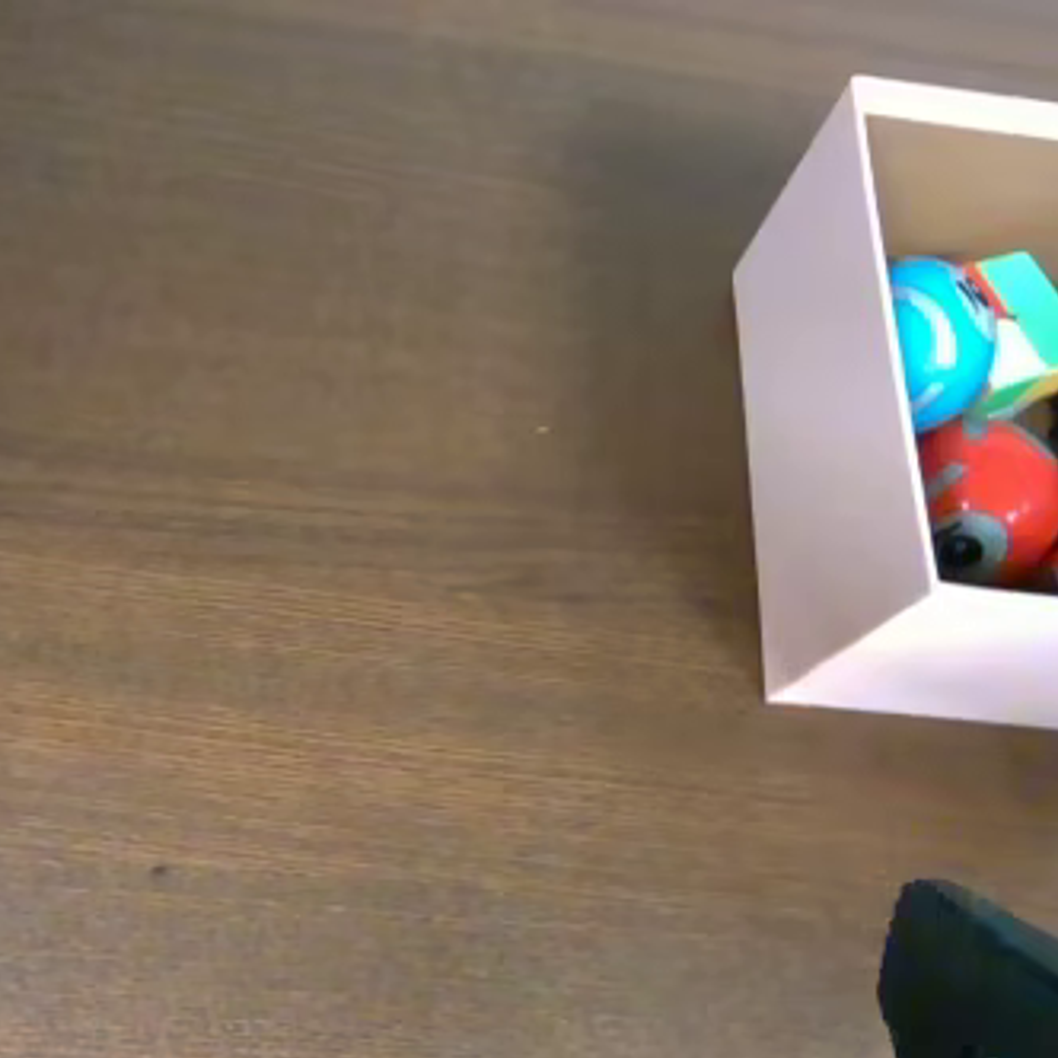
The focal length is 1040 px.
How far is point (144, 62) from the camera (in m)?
0.45
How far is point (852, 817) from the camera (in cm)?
34.5
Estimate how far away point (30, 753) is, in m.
0.33
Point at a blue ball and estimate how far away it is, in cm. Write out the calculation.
Position in the image: (935, 297)
Edge pixels: (936, 258), (958, 412)
Apparent size = sqrt((958 - 936)^2 + (412 - 258)^2) = 156 px
True size: about 5.1 cm
Distance from the camera = focal length * true size / apparent size = 1040 * 5.1 / 156 = 34.0 cm
